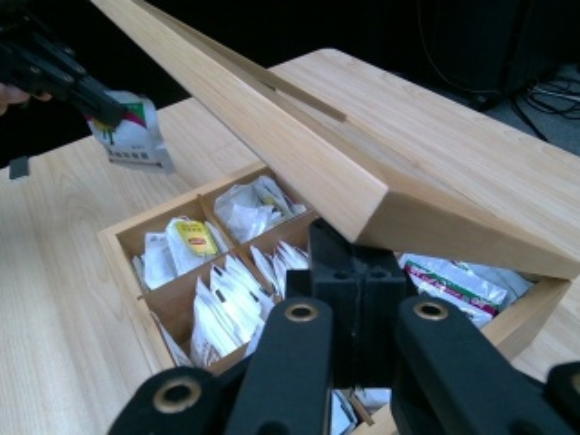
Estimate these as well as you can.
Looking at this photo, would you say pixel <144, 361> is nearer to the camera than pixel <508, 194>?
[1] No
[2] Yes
[2]
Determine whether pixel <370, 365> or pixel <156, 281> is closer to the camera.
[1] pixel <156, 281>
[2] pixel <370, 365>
[2]
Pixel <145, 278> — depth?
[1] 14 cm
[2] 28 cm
[2]
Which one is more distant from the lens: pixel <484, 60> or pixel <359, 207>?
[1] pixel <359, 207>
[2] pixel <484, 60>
[2]
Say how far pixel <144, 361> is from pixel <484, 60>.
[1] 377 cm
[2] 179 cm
[2]
